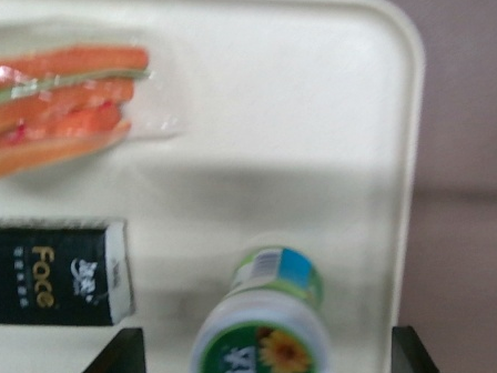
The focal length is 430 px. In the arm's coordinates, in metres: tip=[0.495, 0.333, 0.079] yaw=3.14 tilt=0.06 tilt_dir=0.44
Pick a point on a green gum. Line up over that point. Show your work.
Green gum: at (263, 359)
Where the gripper would land: (272, 328)
Offset right in the picture: about -0.004 m
Offset up in the picture: about -0.012 m
Picture right, in the arm's axes = (cos(yaw), sin(yaw)) = (cos(3.14), sin(3.14)) = (-1.000, 0.002)
Picture up, in the arm's axes = (-sin(yaw), cos(yaw)) = (-0.002, -1.000)
Move = offset right * picture right + offset up * picture up = -0.004 * (-1.000, 0.002) + (-0.012) * (-0.002, -1.000) = (0.004, 0.012) m
Target = tip + move = (0.495, 0.333) + (0.004, 0.012) = (0.499, 0.345) m
Length of the move = sqrt(0.004^2 + 0.012^2) = 0.013 m
Lined up before moving (within 0.02 m)? 0.013 < 0.02, so yes
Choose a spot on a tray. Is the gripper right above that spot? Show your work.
Tray: at (305, 86)
Where the gripper would land: (272, 328)
Offset right in the picture: about 0.011 m
Offset up in the picture: about 0.093 m
Picture right, in the arm's axes = (cos(yaw), sin(yaw)) = (cos(3.14), sin(3.14)) = (-1.000, 0.002)
Picture up, in the arm's axes = (-sin(yaw), cos(yaw)) = (-0.002, -1.000)
Move = offset right * picture right + offset up * picture up = 0.011 * (-1.000, 0.002) + 0.093 * (-0.002, -1.000) = (-0.011, -0.093) m
Target = tip + move = (0.495, 0.333) + (-0.011, -0.093) = (0.484, 0.240) m
Length of the move = sqrt((-0.011)^2 + (-0.093)^2) = 0.094 m
Lined up (within 0.02 m)? 0.094 >= 0.02, so no
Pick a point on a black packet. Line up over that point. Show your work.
Black packet: at (50, 271)
Where the gripper would land: (272, 328)
Offset right in the picture: about -0.118 m
Offset up in the picture: about 0.003 m
Picture right, in the arm's axes = (cos(yaw), sin(yaw)) = (cos(3.14), sin(3.14)) = (-1.000, 0.002)
Picture up, in the arm's axes = (-sin(yaw), cos(yaw)) = (-0.002, -1.000)
Move = offset right * picture right + offset up * picture up = -0.118 * (-1.000, 0.002) + 0.003 * (-0.002, -1.000) = (0.118, -0.003) m
Target = tip + move = (0.495, 0.333) + (0.118, -0.003) = (0.613, 0.330) m
Length of the move = sqrt(0.118^2 + (-0.003)^2) = 0.118 m
Lined up before moving (within 0.02 m)? 0.118 >= 0.02, so no
